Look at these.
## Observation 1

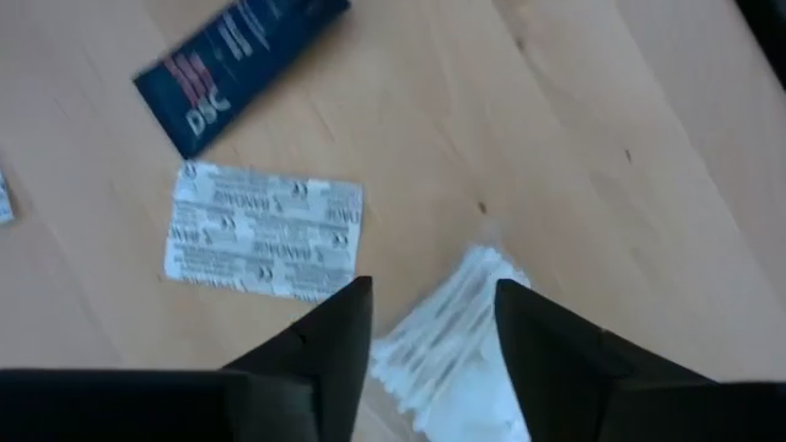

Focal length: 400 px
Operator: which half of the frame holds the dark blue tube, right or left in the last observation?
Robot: left
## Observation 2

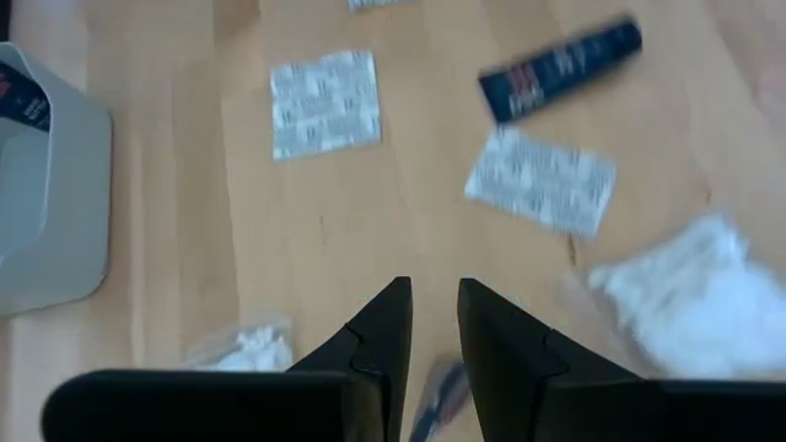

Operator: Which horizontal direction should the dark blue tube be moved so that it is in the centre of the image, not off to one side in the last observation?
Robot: left
